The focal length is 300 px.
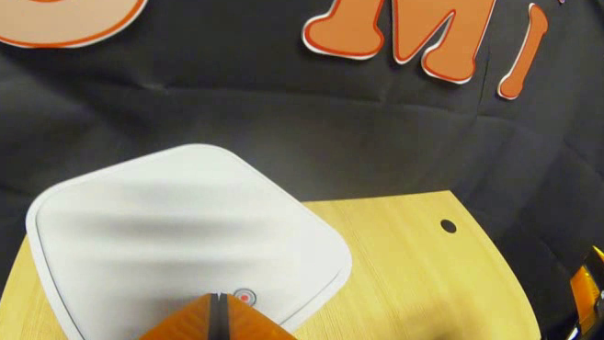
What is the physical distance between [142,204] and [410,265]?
59.6 cm

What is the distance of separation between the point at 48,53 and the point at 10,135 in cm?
17.5

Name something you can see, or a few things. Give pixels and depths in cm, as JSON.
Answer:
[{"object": "pale wooden bench", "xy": [415, 266], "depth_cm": 61.7}]

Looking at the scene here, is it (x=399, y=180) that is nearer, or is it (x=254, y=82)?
(x=254, y=82)

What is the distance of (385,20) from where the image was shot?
336mm

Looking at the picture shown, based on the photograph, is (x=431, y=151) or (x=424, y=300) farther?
(x=431, y=151)

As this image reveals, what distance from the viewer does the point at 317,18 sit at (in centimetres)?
31.1

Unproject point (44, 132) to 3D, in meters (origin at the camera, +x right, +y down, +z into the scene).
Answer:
(-0.362, -0.062, 0.300)

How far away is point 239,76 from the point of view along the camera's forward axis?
344 millimetres

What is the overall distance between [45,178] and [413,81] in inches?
26.02

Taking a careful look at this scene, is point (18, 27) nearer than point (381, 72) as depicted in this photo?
Yes

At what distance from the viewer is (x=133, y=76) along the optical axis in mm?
292

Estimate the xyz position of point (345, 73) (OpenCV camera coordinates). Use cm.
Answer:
(6.7, -14.9, 39.3)

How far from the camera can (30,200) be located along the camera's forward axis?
407 mm

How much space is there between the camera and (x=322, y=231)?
253mm

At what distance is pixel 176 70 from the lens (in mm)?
307

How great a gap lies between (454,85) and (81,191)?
601mm

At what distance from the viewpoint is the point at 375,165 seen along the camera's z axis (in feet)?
2.041
